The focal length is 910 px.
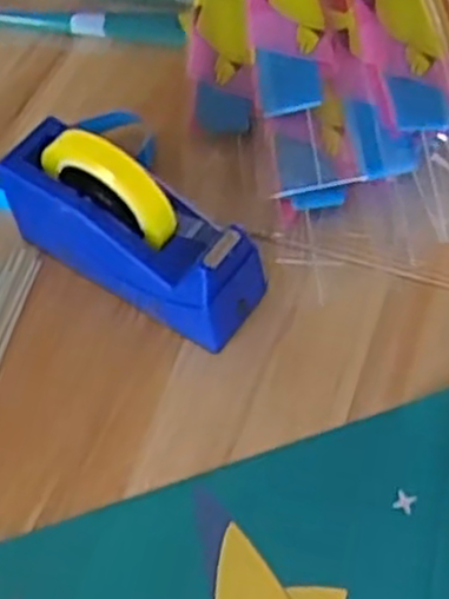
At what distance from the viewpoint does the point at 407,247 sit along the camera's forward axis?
2.404 ft

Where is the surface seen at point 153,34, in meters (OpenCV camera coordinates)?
(-0.070, -0.264, 0.895)

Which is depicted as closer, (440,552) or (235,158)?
(440,552)

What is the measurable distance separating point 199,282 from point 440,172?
235mm

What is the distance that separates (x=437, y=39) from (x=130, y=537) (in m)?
0.494

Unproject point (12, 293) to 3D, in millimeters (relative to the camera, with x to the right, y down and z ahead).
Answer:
(-173, -6, 762)

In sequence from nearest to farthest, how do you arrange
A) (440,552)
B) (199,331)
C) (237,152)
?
(440,552) < (199,331) < (237,152)

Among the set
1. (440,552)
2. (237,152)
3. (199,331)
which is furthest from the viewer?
(237,152)

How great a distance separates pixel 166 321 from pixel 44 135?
0.171 m

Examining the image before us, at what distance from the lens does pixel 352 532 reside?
62.4 centimetres

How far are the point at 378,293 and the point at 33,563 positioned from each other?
12.85 inches

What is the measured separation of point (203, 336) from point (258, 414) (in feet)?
0.243

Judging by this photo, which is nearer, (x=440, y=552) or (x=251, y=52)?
(x=440, y=552)

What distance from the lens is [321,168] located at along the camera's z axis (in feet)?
2.474

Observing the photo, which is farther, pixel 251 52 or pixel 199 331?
pixel 251 52

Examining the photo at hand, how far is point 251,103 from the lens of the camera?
0.808m

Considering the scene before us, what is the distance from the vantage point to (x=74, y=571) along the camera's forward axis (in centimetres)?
61.8

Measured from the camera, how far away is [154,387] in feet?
2.292

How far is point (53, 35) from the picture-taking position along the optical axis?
920mm

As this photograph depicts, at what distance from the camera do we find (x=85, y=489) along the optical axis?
2.203 ft

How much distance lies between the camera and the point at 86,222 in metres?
0.672

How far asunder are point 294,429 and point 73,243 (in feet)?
0.735

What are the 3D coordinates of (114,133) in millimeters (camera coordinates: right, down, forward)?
(-101, -153, 839)
